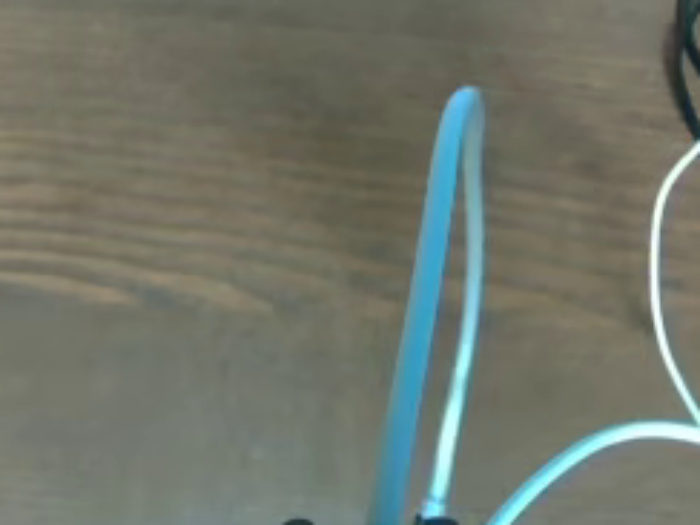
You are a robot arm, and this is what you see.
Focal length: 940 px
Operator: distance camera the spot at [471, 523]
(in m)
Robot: 0.406 m.
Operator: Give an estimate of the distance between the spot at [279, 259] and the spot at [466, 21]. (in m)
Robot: 0.152 m.
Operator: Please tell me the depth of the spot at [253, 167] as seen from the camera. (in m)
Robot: 0.442 m.
